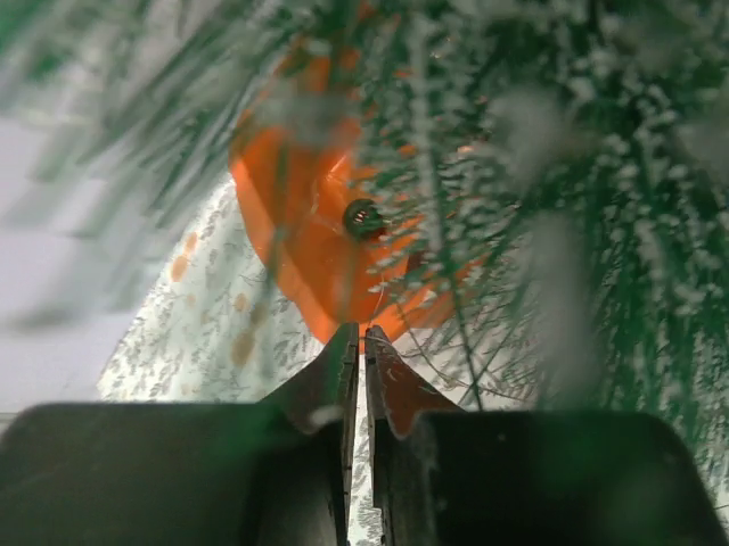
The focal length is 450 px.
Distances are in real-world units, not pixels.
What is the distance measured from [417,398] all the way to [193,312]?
0.53 metres

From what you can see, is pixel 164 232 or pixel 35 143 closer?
pixel 35 143

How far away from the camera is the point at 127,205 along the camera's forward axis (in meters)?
0.57

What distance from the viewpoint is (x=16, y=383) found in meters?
0.60

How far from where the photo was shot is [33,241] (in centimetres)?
52.7

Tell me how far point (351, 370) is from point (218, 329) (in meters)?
0.46

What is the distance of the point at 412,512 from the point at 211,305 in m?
0.55

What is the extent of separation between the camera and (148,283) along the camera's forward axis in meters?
0.65

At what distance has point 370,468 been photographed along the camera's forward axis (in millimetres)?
47

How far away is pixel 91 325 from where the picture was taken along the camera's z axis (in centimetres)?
62.5

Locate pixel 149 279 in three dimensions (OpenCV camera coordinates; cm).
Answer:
(-31.5, 0.3, 64.4)

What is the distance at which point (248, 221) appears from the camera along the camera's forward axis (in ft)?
1.16

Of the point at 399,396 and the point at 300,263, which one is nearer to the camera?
the point at 399,396

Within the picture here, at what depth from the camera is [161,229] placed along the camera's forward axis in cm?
61.8

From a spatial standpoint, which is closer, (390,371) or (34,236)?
(390,371)

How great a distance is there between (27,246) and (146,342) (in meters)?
0.19

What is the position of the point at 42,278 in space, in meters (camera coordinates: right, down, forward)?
(-0.407, 0.001, 0.553)

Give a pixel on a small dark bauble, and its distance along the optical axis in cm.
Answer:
[365, 218], 38.4 cm
